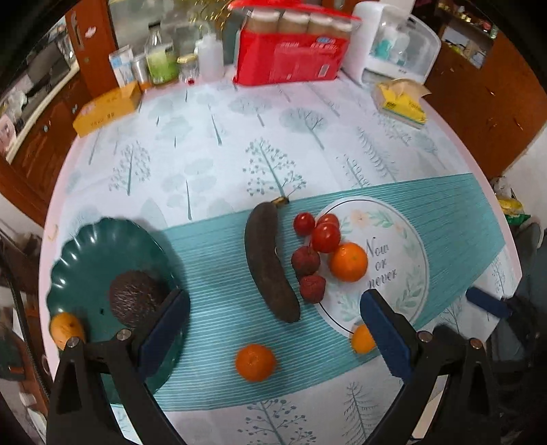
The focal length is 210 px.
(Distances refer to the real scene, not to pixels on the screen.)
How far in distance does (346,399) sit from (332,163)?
1.101 ft

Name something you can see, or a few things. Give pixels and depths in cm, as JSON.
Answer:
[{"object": "blackened banana", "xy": [268, 263], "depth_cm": 20.9}, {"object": "green scalloped plate", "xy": [102, 239], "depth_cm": 21.6}, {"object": "dark avocado", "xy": [135, 300], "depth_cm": 15.9}, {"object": "mandarin", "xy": [254, 363], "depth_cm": 16.7}]

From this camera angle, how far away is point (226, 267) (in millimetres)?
235

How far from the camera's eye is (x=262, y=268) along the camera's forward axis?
0.208 meters

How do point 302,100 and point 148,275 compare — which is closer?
point 148,275

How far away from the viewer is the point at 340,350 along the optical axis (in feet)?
0.672

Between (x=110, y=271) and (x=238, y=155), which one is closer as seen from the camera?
(x=110, y=271)

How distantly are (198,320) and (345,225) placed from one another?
21.7 centimetres

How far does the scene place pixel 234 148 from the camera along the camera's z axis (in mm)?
310

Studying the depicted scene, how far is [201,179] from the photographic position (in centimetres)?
28.1

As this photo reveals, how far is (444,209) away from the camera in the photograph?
0.305 meters

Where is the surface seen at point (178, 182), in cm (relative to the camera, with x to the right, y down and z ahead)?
(-13.6, -7.2, 27.7)

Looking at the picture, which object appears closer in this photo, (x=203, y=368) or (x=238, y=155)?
(x=203, y=368)

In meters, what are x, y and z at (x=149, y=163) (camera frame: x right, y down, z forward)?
(-0.200, -0.111, 0.288)

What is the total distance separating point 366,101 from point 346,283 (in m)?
0.465

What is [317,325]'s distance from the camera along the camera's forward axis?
0.709ft

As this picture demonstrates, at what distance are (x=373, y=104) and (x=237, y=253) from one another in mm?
493

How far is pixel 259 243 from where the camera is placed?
217 mm
